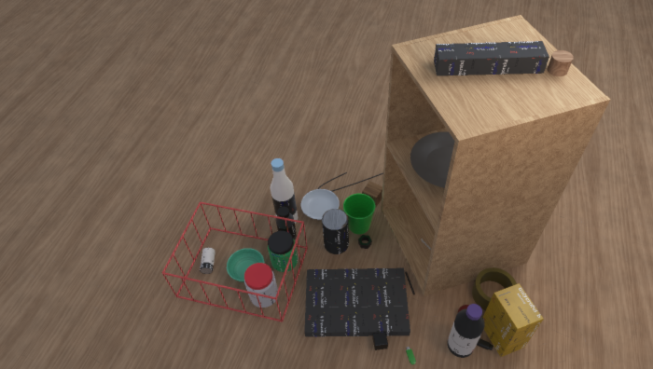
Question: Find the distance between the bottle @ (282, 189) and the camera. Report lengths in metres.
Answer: That's 1.266 m.

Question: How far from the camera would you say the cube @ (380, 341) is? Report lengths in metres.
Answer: 1.128 m.

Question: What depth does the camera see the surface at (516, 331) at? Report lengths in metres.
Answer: 1.012 m or so.

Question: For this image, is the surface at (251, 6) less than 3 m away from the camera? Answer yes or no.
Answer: yes

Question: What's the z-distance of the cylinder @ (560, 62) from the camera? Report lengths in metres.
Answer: Looks like 0.881 m.

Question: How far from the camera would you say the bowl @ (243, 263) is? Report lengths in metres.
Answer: About 1.307 m.

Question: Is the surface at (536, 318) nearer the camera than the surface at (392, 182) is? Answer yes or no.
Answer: yes

